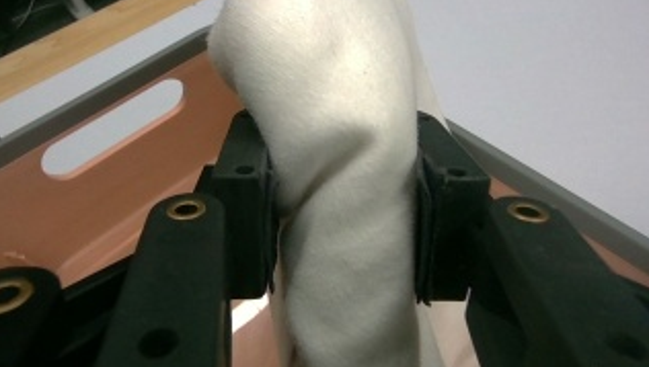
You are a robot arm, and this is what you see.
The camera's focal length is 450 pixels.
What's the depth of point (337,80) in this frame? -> 81 millimetres
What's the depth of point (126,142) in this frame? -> 243 millimetres
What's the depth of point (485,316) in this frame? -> 80 millimetres
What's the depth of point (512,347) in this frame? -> 72 millimetres
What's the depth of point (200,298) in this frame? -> 56 millimetres
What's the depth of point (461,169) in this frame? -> 84 millimetres
